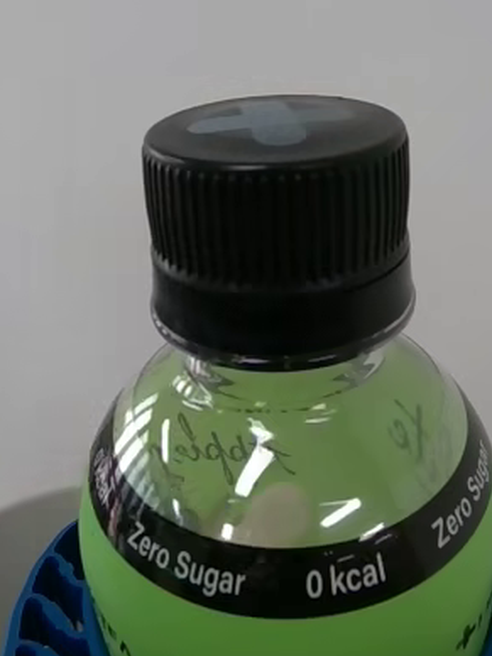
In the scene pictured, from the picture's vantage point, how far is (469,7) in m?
0.24

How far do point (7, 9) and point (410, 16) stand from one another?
0.25 meters

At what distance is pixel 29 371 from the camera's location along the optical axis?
0.51 m

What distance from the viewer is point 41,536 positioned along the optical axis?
0.45 m

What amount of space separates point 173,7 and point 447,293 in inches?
7.51

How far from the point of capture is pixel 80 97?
377 millimetres

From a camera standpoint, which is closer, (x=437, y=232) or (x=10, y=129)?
(x=437, y=232)

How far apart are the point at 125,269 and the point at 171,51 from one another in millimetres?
133

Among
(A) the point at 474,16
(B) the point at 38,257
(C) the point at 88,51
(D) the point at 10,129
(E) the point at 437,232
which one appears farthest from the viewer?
(B) the point at 38,257

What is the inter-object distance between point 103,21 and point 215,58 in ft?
0.24

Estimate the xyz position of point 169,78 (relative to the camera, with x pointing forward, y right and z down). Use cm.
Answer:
(33.4, -3.9, -12.8)

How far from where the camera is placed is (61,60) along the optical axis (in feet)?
1.23

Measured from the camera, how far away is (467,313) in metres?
0.28

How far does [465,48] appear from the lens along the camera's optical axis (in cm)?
24.9

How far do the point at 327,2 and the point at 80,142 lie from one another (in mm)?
179

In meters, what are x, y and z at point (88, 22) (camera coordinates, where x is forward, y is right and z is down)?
(0.353, -0.085, -0.165)

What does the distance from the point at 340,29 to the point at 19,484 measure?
484 millimetres

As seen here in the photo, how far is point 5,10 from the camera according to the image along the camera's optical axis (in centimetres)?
38.7

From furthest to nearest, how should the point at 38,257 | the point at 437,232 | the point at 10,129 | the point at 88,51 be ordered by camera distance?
the point at 38,257
the point at 10,129
the point at 88,51
the point at 437,232

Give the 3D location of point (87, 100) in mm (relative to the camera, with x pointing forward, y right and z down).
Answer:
(375, -90, -130)

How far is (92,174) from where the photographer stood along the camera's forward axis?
0.39 metres

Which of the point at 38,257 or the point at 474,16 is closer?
the point at 474,16
